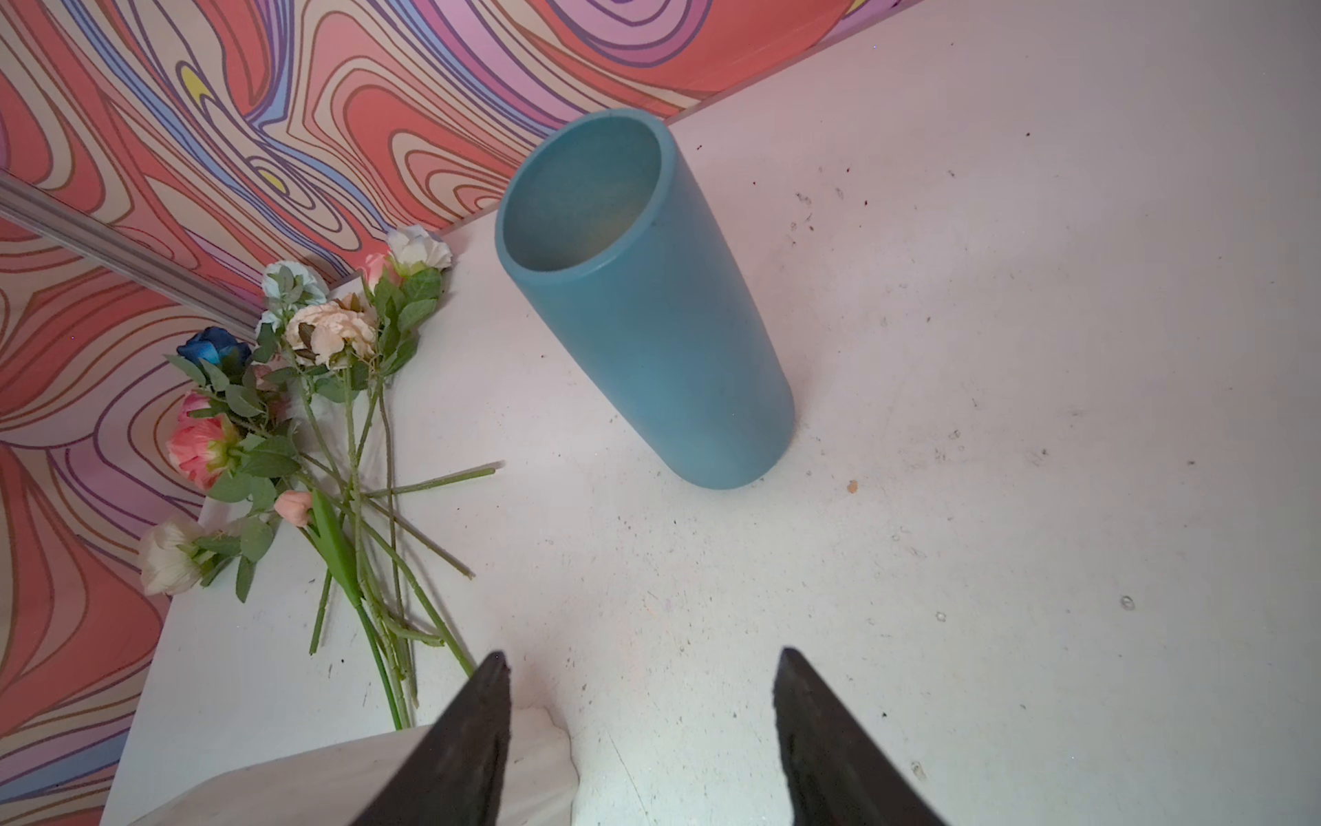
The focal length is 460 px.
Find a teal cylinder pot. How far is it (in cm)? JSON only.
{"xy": [612, 248], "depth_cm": 14.5}
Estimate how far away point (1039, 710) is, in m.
0.224
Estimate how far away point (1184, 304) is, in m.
0.254
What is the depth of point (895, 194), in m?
0.350
